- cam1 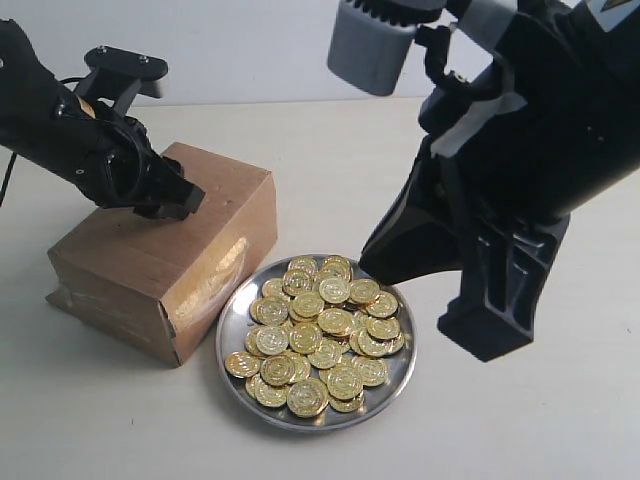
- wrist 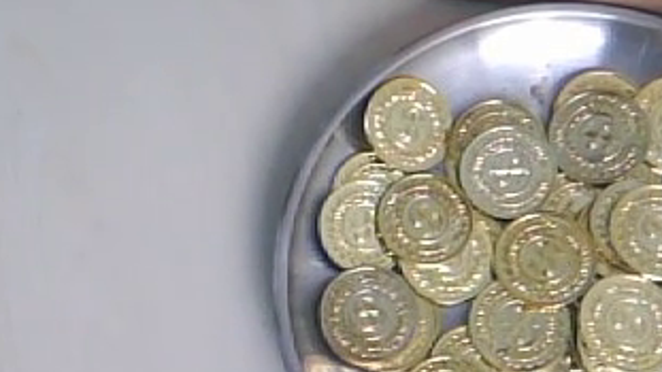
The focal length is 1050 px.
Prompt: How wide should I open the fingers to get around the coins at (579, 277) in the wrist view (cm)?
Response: about 3.3 cm

